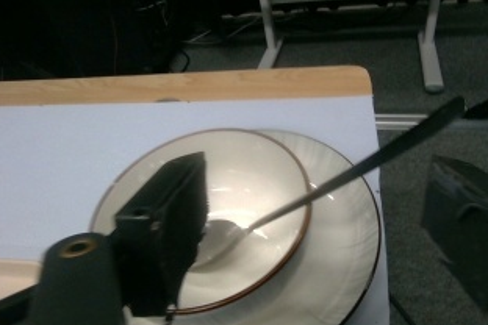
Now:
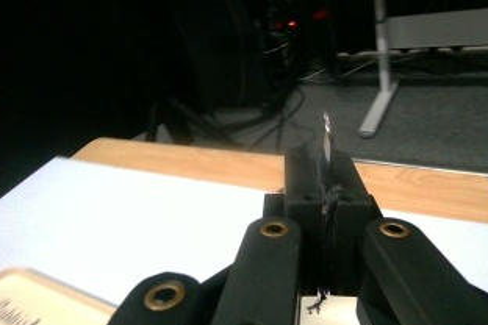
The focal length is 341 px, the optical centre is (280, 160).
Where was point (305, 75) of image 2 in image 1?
[190, 38]
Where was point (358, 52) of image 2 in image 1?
[242, 13]
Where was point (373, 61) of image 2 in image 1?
[257, 20]
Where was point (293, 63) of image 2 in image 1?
[173, 24]
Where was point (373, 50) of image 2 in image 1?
[256, 11]
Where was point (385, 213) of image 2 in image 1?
[264, 104]
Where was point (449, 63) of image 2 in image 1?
[328, 21]
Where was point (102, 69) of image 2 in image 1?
out of view
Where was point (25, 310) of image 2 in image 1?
out of view
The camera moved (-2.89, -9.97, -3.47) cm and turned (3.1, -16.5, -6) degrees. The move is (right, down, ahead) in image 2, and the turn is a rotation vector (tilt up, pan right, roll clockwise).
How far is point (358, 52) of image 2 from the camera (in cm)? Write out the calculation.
In image 1: (242, 13)
Lens distortion: small
With the camera's turn undone = (242, 13) rotated by (-3.1, 16.5, 6) degrees = (355, 34)
Parallax in y = 34 − 52 = -18 px
Pixels from centre = 34 − 160 = -126 px
Depth = (focal length × move down − pixels from centre × move ahead) / parallax = (341 × (-9.97) − (-126) × (-3.47)) / (-18) = (-3399.77 − 437.22) / (-18) = -3836.99 / (-18) = 213.2 cm
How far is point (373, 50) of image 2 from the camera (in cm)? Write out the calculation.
In image 1: (256, 11)
Lens distortion: small
With the camera's turn undone = (256, 11) rotated by (-3.1, 16.5, 6) degrees = (370, 32)
Parallax in y = 32 − 50 = -18 px
Pixels from centre = 32 − 160 = -128 px
Depth = (focal length × move down − pixels from centre × move ahead) / parallax = (341 × (-9.97) − (-128) × (-3.47)) / (-18) = (-3399.77 − 444.16) / (-18) = -3843.93 / (-18) = 213.6 cm
